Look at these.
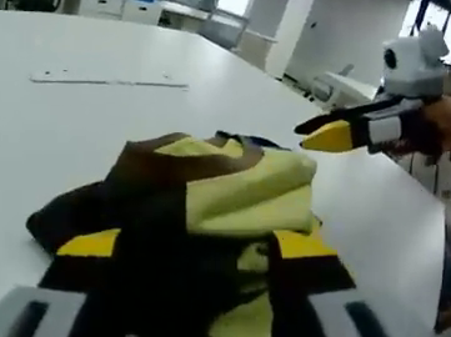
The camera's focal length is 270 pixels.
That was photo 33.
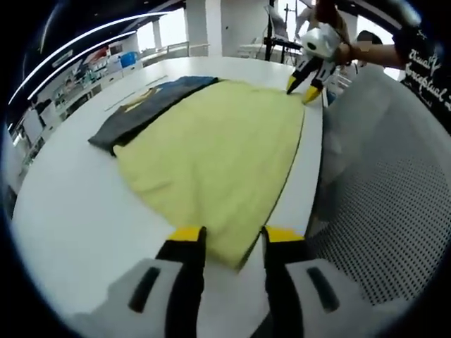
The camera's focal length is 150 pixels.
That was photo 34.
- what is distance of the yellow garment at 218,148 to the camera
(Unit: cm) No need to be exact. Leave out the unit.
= 20
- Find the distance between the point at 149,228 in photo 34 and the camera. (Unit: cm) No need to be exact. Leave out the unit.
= 13
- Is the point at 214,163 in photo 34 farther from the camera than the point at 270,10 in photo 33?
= nope
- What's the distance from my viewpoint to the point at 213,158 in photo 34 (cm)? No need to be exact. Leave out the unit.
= 19
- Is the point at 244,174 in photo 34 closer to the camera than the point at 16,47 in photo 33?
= yep
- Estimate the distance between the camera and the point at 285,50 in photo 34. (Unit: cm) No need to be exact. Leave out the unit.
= 147
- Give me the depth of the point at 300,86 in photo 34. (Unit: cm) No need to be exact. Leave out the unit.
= 38
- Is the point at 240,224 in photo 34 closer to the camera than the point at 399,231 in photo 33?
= yep
